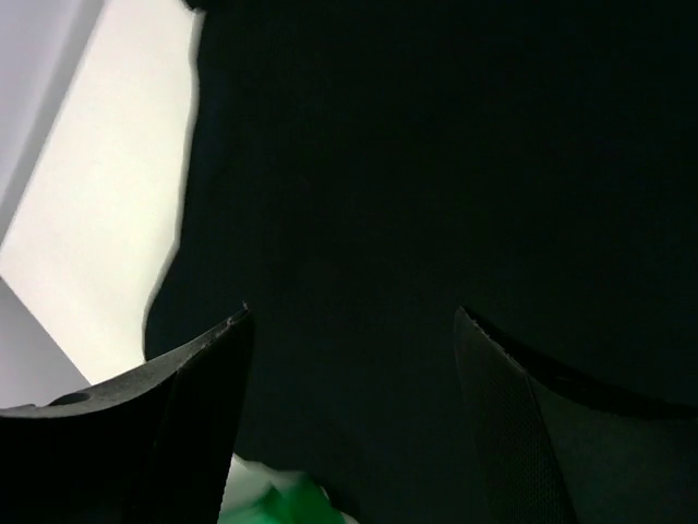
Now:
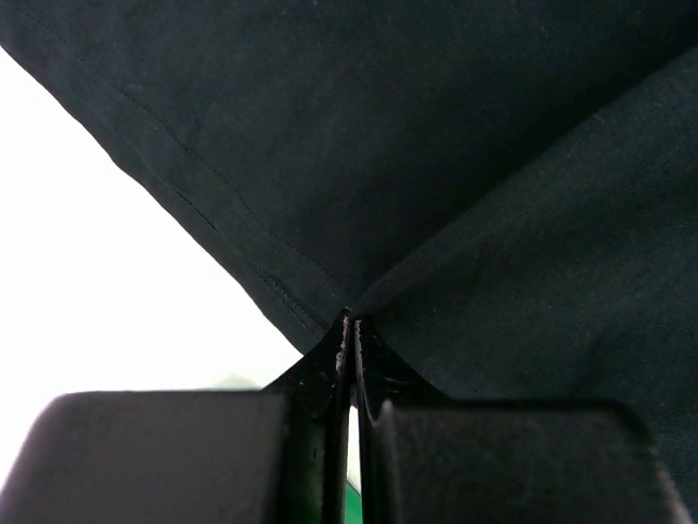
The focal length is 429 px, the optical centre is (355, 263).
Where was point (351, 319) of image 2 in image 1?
on the gripper
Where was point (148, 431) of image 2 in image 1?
on the gripper
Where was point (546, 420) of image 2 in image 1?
on the gripper
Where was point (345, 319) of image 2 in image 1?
on the gripper
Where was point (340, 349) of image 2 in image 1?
on the gripper
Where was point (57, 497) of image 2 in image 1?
on the gripper
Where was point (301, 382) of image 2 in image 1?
on the gripper
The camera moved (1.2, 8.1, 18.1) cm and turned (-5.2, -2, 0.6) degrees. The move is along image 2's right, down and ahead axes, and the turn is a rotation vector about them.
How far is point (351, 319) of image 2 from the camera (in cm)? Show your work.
Same point in image 1: it moves with the camera, so can't triangulate
Depth by eye ≈ 13.4 cm
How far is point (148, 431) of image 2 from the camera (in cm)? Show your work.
Same point in image 1: it moves with the camera, so can't triangulate
Depth by eye ≈ 3.3 cm
